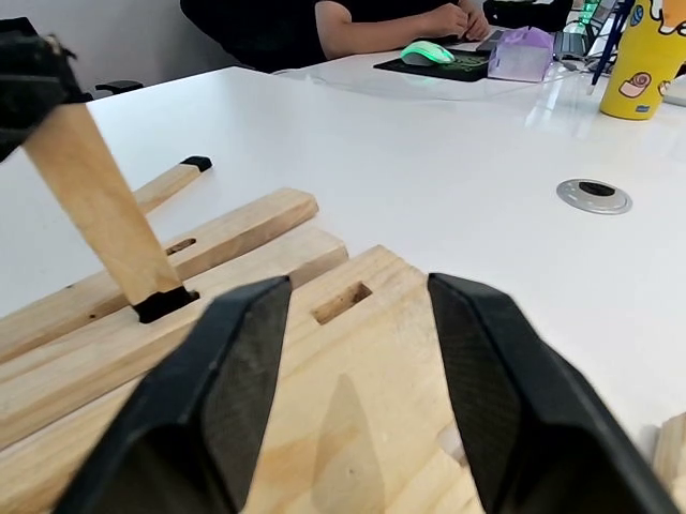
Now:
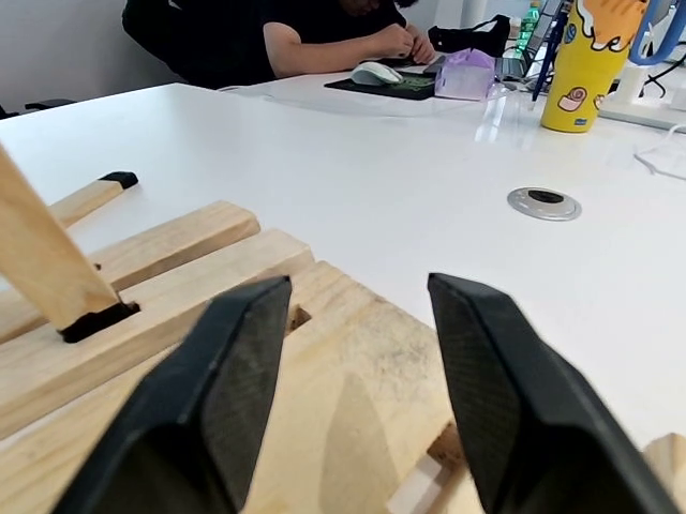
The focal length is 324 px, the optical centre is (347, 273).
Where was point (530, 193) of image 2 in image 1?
[580, 185]
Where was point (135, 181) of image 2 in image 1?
[209, 165]
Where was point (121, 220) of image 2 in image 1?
[201, 201]
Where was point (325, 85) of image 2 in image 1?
[375, 66]
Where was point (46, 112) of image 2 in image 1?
[124, 96]
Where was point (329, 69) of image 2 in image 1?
[379, 48]
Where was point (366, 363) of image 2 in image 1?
[418, 333]
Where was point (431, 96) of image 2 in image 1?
[484, 77]
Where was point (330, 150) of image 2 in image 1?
[381, 136]
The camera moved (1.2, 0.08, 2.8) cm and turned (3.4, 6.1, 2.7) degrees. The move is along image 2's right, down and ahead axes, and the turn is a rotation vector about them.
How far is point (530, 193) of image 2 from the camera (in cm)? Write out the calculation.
In image 1: (580, 185)
Lens distortion: small
With the camera's turn undone = (580, 185) rotated by (-3.4, -6.1, -2.7) degrees = (525, 201)
Shift in y = 201 - 193 = 8 px, too small to triangulate
Depth: about 30.1 cm
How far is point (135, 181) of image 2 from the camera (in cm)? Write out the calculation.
In image 1: (209, 165)
Lens distortion: small
With the camera's turn undone = (209, 165) rotated by (-3.4, -6.1, -2.7) degrees = (164, 188)
Shift in x = 164 - 135 = 29 px
Pixels from centre = 164 - 347 = -183 px
Depth = (focal length * move right - pixels from centre * move ahead) / shift = (324 * 1.2 - (-183) * 2.8) / 29 = (388.8 - (-512.4)) / 29 = 901.2 / 29 = 31.1 cm
